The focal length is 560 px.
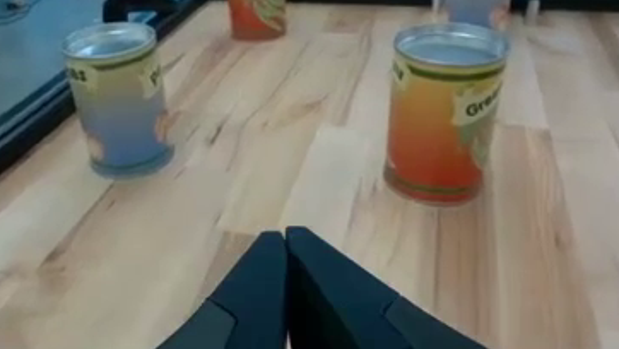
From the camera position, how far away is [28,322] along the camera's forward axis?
28.6cm

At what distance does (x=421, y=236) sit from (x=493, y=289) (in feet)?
0.173

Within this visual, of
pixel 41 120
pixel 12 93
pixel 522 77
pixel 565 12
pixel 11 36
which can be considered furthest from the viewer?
pixel 11 36

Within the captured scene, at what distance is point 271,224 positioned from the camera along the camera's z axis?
0.359m

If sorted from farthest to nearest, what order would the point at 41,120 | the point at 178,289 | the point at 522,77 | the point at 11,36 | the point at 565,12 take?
the point at 11,36 > the point at 565,12 > the point at 522,77 > the point at 41,120 > the point at 178,289

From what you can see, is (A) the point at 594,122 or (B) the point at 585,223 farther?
(A) the point at 594,122

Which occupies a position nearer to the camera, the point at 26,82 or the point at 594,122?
the point at 594,122

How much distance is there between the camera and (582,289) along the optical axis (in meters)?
0.318

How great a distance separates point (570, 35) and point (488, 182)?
31.2cm

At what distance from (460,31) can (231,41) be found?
33.3cm

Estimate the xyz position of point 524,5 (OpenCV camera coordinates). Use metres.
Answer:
(0.252, -0.201, 0.693)

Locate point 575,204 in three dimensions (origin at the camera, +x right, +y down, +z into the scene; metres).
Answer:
(0.167, 0.019, 0.380)

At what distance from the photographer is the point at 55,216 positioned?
361mm

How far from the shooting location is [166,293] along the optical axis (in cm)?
30.7

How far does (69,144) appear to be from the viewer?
1.437ft

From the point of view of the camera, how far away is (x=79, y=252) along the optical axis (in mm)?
333

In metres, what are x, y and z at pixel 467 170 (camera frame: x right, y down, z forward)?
(0.098, -0.003, 0.368)

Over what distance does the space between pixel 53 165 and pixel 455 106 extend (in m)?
0.297

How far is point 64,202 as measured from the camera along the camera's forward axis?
37.4cm

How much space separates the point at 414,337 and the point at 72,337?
262 mm

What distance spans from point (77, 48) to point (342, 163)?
207 millimetres

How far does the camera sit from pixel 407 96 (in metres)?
0.348

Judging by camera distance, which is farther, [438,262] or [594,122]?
[594,122]
